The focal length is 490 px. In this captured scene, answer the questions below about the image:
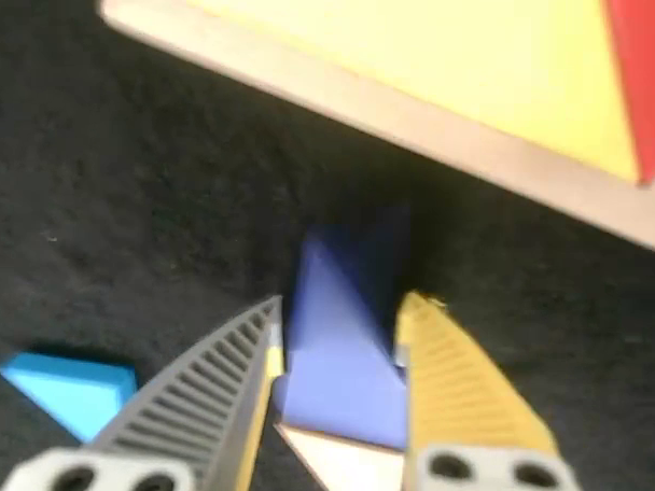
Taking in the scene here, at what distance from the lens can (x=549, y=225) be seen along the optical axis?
10.6 centimetres

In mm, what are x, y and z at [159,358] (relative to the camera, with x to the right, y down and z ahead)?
(-45, 30, 132)

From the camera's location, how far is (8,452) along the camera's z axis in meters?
0.15

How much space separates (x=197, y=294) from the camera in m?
0.12

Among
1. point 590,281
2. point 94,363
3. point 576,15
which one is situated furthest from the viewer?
point 94,363

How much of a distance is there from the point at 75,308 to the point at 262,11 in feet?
0.29

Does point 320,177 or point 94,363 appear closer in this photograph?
point 320,177

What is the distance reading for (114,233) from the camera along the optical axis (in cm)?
11.8

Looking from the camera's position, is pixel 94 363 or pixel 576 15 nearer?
pixel 576 15

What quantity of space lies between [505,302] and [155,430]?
0.08 m

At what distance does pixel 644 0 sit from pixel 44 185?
12.9 cm

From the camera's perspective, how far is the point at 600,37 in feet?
0.29

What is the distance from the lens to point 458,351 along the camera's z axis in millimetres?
98

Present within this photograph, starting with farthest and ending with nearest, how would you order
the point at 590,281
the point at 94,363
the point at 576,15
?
the point at 94,363 → the point at 590,281 → the point at 576,15

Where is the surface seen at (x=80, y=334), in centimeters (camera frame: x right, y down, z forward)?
(-6.7, 2.4, 13.2)

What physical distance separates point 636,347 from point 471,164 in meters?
0.06

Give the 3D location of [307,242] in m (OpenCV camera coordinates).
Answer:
(-0.005, -0.001, 0.114)

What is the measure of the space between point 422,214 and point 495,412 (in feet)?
0.14

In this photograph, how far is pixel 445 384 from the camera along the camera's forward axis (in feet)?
0.30

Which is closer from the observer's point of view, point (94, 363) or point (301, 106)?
point (301, 106)

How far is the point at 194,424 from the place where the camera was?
0.284 feet

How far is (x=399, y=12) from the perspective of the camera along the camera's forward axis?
0.304 feet

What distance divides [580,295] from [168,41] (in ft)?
0.34
